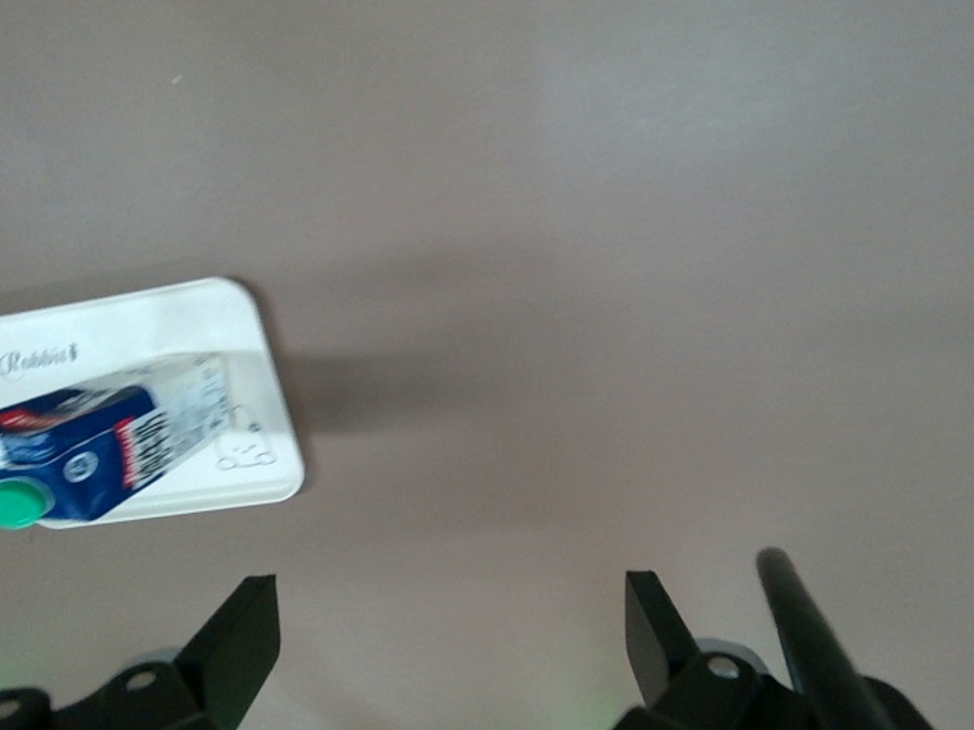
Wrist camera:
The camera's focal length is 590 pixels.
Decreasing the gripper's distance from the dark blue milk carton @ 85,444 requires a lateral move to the left.
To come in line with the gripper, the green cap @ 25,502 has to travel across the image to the right.
